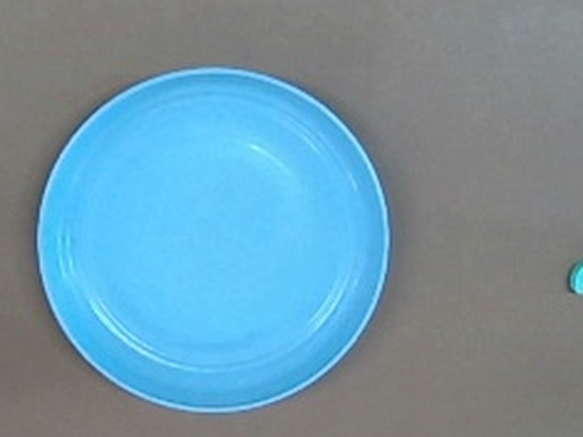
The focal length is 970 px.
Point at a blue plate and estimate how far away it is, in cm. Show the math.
Position in the image: (214, 214)
Edges: (38, 240), (388, 240)
Apparent size = 388 - 38 = 350 px
Actual size ≈ 19.8 cm
Distance = focal length · actual size / apparent size = 970 · 19.8 / 350 = 54.9 cm
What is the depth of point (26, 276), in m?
0.57
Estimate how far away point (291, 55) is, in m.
0.55
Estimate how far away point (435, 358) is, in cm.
57.6
